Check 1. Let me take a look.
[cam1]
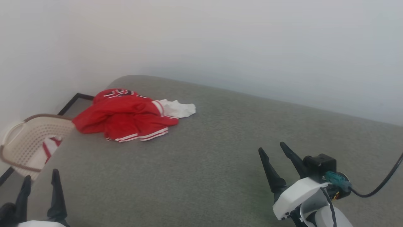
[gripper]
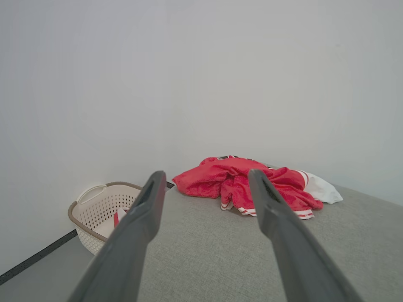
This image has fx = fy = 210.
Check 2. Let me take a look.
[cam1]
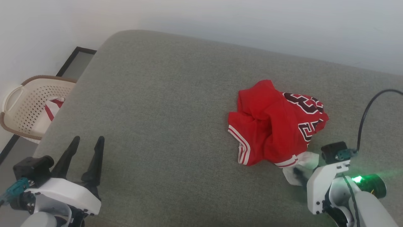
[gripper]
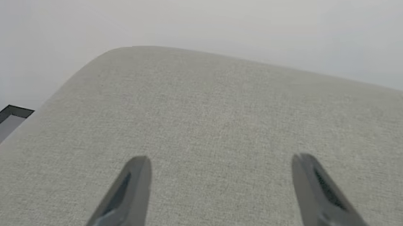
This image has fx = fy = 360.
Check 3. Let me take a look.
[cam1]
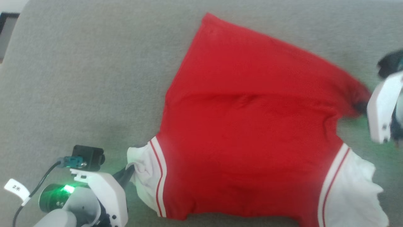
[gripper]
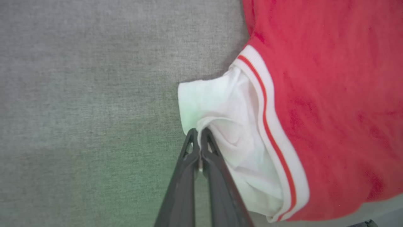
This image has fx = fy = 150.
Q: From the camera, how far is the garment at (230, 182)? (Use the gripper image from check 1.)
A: Somewhere near 40.1 cm.
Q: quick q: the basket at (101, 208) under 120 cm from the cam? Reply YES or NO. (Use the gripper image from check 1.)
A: YES
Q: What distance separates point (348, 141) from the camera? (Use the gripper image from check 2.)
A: Approximately 35.7 cm.
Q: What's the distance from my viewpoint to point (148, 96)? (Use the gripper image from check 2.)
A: 41.7 cm, roughly.
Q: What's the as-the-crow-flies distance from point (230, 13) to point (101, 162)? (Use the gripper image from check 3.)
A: 15.2 cm or so.
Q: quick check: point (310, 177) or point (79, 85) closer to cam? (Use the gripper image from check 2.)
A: Point (310, 177) sits closer.
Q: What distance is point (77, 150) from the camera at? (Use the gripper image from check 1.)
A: Depth: 65.2 cm.
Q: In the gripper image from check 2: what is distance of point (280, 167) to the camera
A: I'd say 31.9 cm.
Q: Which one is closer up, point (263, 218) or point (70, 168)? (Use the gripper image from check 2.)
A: Point (263, 218) is the nearer one.
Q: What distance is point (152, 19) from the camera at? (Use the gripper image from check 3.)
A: Roughly 11.6 cm from the viewpoint.
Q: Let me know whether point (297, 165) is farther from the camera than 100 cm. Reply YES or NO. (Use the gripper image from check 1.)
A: NO
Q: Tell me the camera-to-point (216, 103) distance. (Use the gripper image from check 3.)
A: Depth: 11.7 cm.
